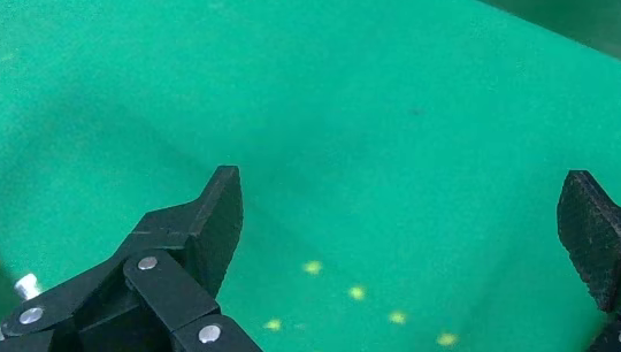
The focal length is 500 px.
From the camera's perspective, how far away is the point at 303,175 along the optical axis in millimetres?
586

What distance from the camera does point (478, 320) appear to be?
0.46 m

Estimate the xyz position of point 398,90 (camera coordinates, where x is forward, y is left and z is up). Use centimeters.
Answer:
(56.2, -10.1, 9.8)

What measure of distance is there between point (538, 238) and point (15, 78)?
826mm

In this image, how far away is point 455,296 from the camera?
477mm

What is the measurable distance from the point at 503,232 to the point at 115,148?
20.74 inches

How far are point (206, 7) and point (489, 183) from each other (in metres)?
0.47

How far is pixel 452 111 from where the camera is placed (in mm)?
528

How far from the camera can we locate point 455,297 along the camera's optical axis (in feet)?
1.56

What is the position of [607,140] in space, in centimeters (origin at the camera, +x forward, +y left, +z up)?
(45.3, -28.8, 3.4)

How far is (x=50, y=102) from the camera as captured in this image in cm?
80.8

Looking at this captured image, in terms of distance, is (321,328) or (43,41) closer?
(321,328)

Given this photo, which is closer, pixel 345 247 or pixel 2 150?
pixel 345 247

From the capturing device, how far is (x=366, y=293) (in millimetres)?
512

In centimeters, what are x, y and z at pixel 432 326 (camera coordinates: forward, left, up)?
(47.7, -11.9, -14.4)

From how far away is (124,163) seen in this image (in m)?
0.71

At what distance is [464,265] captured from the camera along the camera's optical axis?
482 mm

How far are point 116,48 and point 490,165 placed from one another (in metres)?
0.58

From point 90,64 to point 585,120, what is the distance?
2.279 feet

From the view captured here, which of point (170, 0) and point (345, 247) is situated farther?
point (170, 0)

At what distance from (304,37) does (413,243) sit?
0.988 ft
